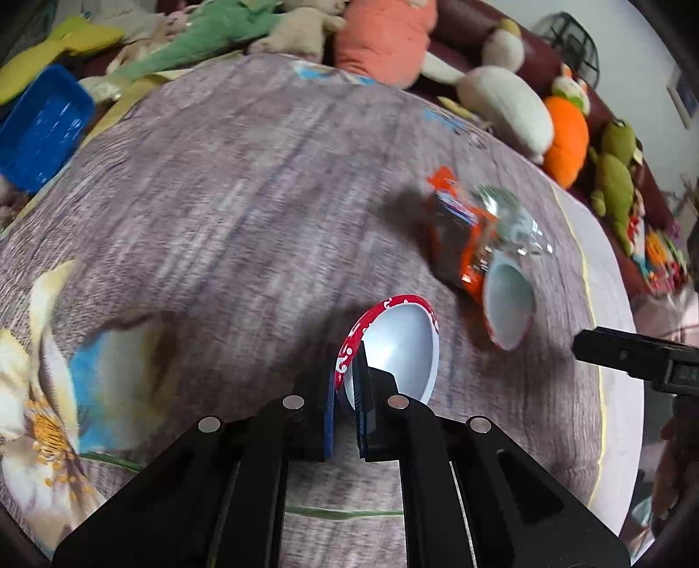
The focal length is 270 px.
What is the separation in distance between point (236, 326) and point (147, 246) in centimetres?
8.4

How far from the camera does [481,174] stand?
0.29m

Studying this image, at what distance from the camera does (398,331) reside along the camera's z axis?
0.417ft

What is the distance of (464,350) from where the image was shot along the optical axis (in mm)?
161

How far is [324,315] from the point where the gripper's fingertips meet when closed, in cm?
2.9

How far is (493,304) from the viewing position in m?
0.16

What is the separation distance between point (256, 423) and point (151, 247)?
0.462ft

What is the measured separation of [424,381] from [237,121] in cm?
27.6

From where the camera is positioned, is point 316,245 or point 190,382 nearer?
point 190,382

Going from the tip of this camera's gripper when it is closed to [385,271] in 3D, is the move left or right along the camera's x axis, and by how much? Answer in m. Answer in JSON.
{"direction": "right", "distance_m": 0.028}

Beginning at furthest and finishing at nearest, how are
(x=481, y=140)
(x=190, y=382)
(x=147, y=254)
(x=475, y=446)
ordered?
(x=481, y=140), (x=147, y=254), (x=190, y=382), (x=475, y=446)

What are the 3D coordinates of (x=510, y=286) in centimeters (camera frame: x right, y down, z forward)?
(12.4, 0.2, 17.1)

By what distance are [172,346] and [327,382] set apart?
0.09 m

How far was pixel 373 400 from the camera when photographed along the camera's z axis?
3.01 inches

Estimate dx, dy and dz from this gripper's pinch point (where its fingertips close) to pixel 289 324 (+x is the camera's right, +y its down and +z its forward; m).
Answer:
(-0.029, -0.013, 0.015)

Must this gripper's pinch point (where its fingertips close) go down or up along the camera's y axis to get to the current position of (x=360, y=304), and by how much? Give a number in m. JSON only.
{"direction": "up", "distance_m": 0.023}

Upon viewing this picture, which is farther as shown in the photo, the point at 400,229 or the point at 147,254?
the point at 400,229

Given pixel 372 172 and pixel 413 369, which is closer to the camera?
pixel 413 369

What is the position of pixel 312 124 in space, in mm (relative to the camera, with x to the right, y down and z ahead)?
(-32, -169, 247)

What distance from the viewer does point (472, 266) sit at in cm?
16.8

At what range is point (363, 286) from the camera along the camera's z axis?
0.17 m

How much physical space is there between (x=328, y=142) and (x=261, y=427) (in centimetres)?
25.0

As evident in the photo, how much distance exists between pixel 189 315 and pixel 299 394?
0.09m

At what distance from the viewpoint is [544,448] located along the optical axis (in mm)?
134

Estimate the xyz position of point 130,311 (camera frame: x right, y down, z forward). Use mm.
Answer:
(-124, 16, 121)

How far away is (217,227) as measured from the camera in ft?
0.53

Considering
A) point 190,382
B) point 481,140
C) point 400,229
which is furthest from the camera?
point 481,140
